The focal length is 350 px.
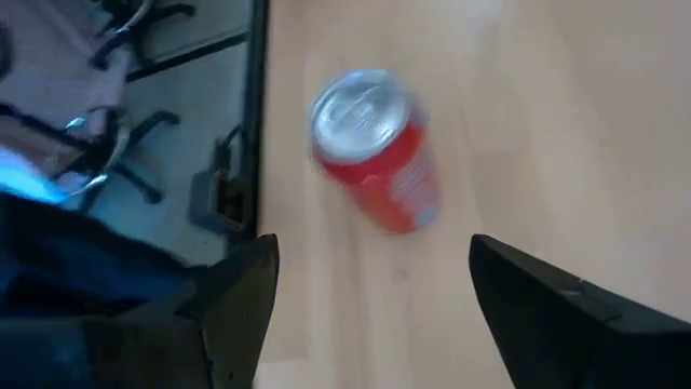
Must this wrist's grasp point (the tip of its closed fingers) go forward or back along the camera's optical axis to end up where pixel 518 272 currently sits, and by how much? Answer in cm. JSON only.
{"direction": "back", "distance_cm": 2.5}

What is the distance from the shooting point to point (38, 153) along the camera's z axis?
1579mm

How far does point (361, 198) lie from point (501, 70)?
0.639ft

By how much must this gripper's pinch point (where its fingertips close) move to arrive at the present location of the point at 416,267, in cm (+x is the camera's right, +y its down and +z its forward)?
(4.3, 3.6, 15.8)

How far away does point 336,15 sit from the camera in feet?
1.317

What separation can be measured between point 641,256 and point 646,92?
12.5 centimetres

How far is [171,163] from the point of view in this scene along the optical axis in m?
1.618

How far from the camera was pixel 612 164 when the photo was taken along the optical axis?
24.9 cm

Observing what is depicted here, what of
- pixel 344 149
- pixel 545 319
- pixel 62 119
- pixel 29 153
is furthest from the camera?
pixel 62 119

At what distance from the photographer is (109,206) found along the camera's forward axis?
1.649 m

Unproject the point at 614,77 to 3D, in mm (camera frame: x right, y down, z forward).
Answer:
(208, -91, 271)

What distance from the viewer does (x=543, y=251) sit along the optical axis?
0.243 metres

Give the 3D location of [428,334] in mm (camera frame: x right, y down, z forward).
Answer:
(58, 98, 248)

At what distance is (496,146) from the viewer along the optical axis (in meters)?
0.282

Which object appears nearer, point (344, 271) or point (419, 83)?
point (344, 271)

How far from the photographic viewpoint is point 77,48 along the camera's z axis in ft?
6.564

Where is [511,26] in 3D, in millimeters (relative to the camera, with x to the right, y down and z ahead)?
(150, -153, 319)

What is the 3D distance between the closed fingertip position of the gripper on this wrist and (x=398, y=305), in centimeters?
16.7

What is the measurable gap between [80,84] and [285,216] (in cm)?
224.9

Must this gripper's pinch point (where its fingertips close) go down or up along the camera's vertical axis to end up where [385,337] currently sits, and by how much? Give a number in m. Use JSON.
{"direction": "down", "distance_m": 0.085}

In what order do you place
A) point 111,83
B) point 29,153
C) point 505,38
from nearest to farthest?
point 505,38, point 29,153, point 111,83

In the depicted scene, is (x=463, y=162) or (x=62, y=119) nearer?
(x=463, y=162)

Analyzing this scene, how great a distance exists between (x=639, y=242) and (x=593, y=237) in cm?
2.5

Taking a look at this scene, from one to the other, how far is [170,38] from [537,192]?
2289 millimetres

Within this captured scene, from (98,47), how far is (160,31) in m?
0.385

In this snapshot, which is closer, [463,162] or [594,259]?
[594,259]

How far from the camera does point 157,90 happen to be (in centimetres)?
188.0
